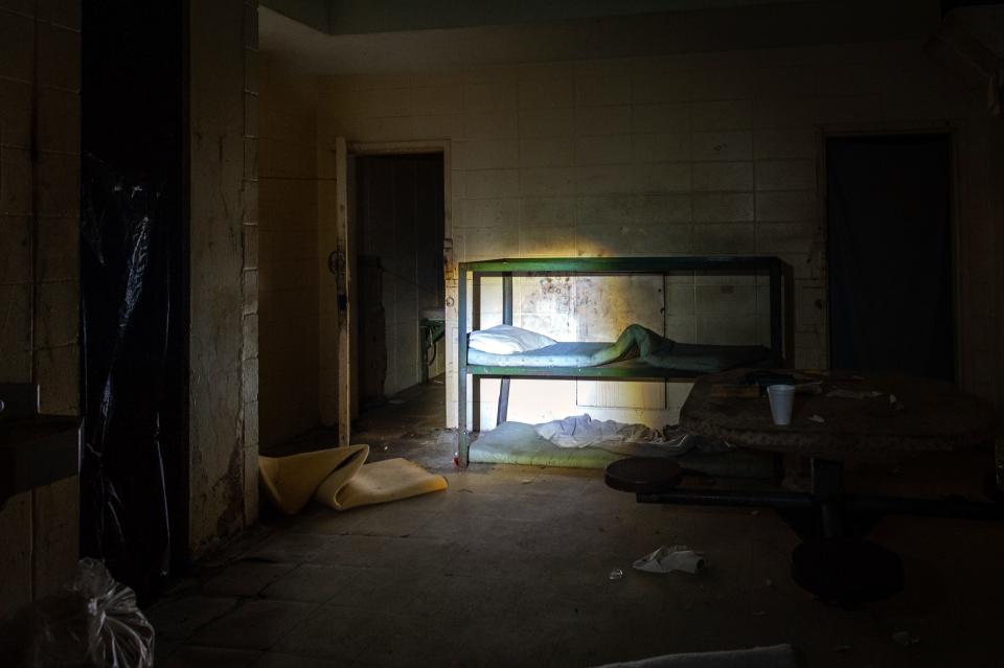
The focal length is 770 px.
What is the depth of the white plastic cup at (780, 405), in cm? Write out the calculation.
Endpoints: (780, 384), (780, 426)
True size ≈ 13.8 cm
Size in pixels = 426 − 384 = 42 px
Distance from the camera = focal length × true size / size in pixels = 770 × 13.8 / 42 = 253.0 cm
